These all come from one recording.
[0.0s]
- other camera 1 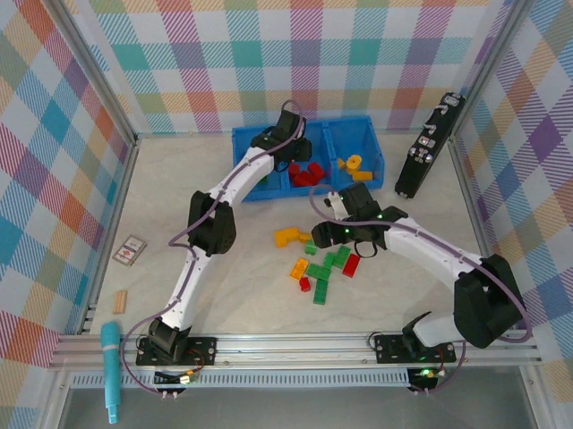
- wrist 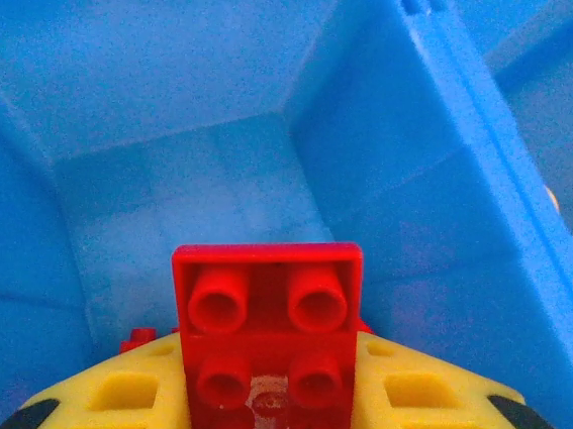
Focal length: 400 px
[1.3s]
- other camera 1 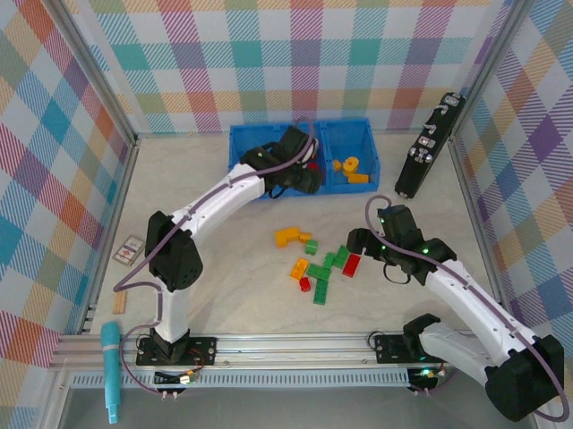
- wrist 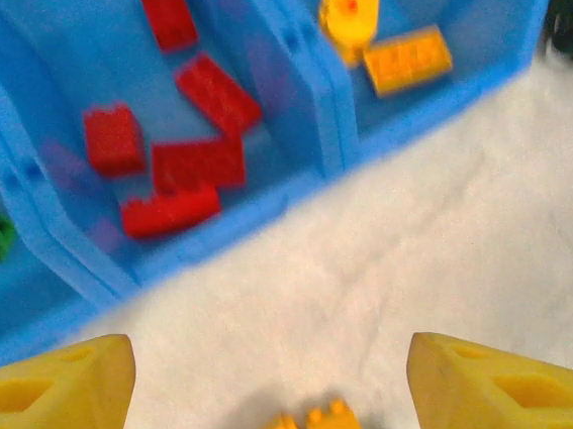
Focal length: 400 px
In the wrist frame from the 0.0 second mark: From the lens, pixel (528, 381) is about 11.9 cm away.
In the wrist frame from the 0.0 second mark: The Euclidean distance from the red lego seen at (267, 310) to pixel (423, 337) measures 10.9 cm.
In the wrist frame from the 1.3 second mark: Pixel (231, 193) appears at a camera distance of 29.3 cm.
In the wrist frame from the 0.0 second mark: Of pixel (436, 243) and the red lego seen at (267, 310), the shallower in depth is the red lego seen at (267, 310).
